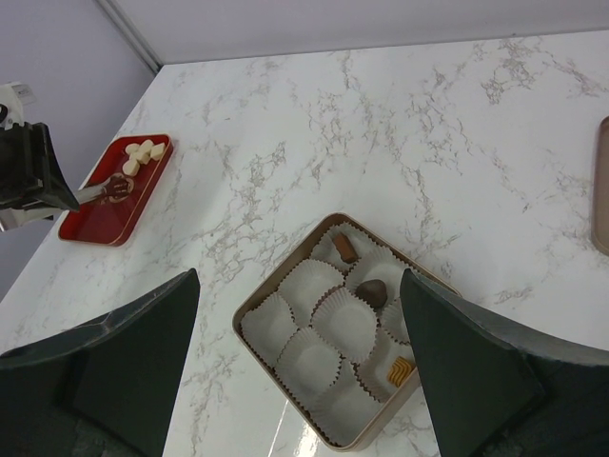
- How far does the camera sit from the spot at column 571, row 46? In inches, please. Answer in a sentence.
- Along the camera's viewing axis, the spot at column 571, row 46 is 20.0 inches out.
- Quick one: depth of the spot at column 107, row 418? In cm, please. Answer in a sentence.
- The depth of the spot at column 107, row 418 is 8.1 centimetres.
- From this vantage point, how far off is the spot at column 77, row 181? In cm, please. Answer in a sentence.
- In camera coordinates, the spot at column 77, row 181 has a depth of 81.5 centimetres.
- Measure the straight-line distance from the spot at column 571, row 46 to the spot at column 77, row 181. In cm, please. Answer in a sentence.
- The distance from the spot at column 571, row 46 to the spot at column 77, row 181 is 93.3 centimetres.
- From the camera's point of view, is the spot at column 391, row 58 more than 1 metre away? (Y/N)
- N
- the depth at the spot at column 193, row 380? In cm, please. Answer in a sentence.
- The distance from the camera to the spot at column 193, row 380 is 45.6 centimetres.
